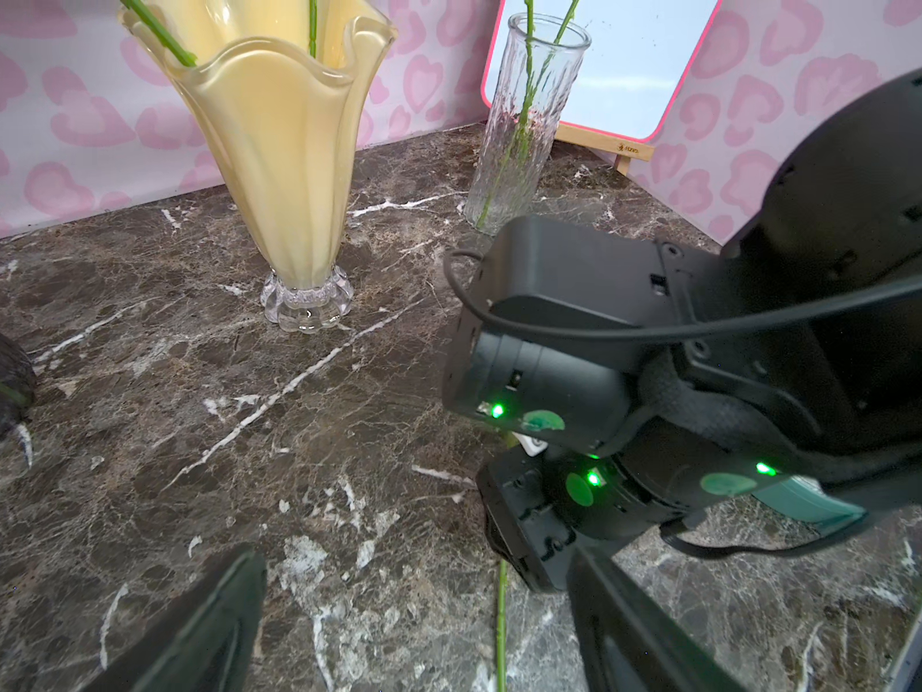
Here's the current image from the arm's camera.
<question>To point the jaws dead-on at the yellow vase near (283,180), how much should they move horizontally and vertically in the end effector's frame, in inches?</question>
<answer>3.4 in left, then 2.5 in up</answer>
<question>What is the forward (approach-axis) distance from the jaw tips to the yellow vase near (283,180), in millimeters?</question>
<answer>208 mm</answer>
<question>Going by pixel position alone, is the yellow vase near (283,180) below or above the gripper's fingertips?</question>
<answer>above</answer>
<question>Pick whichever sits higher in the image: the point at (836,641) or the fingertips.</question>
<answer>the fingertips</answer>
